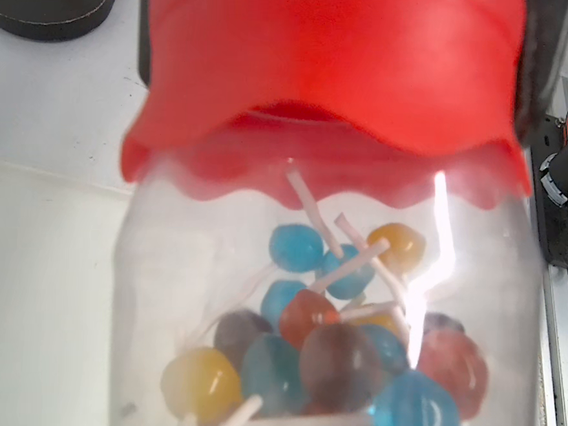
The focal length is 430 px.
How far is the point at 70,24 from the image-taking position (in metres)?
0.43

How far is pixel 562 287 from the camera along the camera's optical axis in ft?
1.35

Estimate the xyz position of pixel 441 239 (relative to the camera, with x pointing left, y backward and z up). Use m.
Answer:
(-0.025, -0.068, -0.004)

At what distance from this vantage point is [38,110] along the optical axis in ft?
1.30

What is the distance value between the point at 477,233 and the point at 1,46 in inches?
18.75

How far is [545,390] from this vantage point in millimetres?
358

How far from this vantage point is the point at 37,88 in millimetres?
408

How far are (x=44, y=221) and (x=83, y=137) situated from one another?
82 mm

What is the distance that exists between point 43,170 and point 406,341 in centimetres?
37.0

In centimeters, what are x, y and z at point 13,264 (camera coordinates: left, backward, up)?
(19.3, -32.5, -3.7)

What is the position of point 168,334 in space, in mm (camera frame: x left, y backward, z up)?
(17, -64, -17)

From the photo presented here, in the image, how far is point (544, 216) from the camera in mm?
435

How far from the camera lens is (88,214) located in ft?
1.17

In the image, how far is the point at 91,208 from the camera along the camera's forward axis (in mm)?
358

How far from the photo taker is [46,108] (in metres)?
0.40
